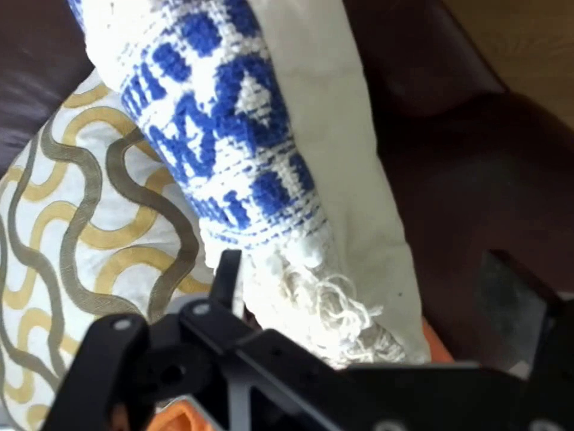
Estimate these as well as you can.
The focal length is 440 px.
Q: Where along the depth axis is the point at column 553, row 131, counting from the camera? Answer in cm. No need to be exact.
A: About 47 centimeters
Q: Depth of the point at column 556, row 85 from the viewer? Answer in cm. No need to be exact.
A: About 117 centimeters
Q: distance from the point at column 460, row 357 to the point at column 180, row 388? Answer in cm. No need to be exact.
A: About 42 centimeters
